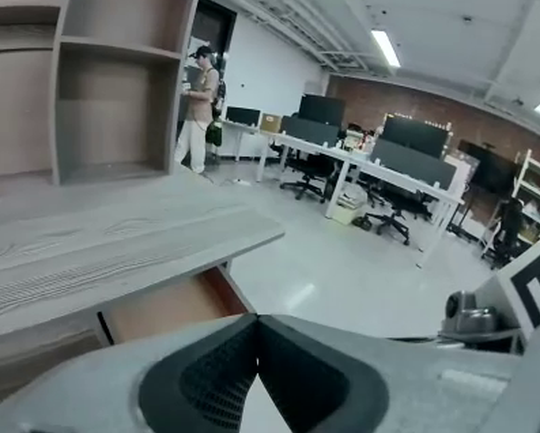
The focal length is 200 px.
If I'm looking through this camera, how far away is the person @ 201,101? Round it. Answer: About 224 centimetres from the camera.
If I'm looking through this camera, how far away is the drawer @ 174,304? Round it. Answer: About 30 centimetres from the camera.
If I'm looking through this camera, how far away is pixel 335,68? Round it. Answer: About 436 centimetres from the camera.
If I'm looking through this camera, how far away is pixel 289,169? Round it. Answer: About 422 centimetres from the camera.
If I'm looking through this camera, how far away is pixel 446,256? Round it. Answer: About 227 centimetres from the camera.
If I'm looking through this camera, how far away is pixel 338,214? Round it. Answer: About 236 centimetres from the camera.
